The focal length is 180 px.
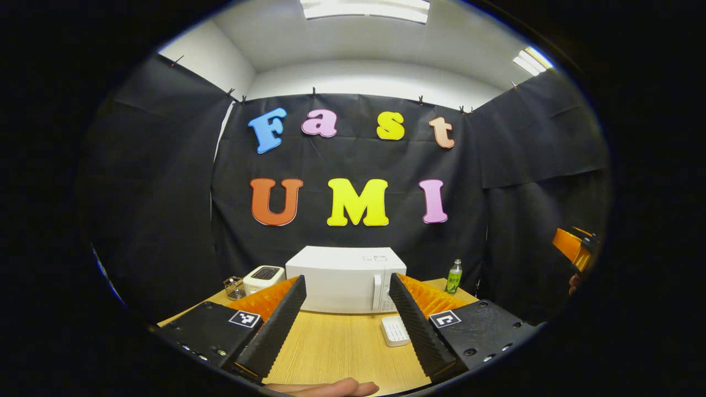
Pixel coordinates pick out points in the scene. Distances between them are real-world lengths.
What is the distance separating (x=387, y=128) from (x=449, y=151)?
46.2 cm

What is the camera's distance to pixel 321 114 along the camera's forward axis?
3.313 ft

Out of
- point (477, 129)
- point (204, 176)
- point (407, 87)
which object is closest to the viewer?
point (204, 176)

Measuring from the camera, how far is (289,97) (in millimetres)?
994

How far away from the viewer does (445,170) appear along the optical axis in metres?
0.99

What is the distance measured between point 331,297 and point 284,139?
98.4 centimetres

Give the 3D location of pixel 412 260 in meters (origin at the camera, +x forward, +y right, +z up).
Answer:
(0.934, 0.362, -0.393)

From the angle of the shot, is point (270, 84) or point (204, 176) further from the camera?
point (270, 84)

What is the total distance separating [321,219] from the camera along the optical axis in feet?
3.11

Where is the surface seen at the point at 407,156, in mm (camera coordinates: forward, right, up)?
(1020, 349, 316)

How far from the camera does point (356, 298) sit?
1.681 ft

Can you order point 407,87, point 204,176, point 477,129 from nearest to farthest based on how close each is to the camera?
point 204,176 < point 477,129 < point 407,87

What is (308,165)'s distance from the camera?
98.0 cm

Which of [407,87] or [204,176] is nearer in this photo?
[204,176]

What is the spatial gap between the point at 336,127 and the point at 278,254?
92.3cm

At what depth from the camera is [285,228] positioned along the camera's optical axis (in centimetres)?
90.7

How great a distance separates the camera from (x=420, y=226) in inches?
37.46

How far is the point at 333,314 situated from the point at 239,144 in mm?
1165

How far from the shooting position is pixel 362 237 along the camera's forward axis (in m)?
0.95

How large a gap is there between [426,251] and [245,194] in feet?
3.66

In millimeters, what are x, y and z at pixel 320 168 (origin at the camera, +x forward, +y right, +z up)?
(987, -177, 214)

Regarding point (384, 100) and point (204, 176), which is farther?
point (384, 100)

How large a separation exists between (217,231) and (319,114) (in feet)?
3.42
